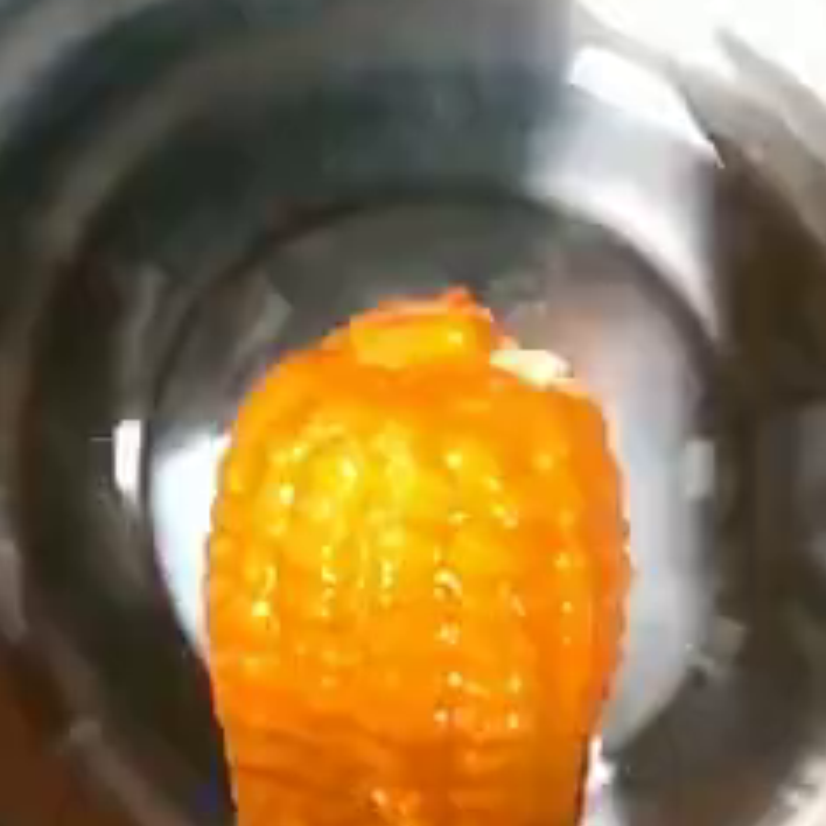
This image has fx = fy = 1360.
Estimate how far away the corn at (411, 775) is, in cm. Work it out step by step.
Physical size ≈ 3.6 cm
Opposite edges: (225, 775), (586, 775)
Apparent size = 586 - 225 = 361 px
Depth = focal length × physical size / apparent size = 1360 × 3.6 / 361 = 13.6 cm
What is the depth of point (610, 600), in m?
0.14
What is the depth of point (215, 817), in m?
0.28
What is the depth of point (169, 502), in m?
0.28
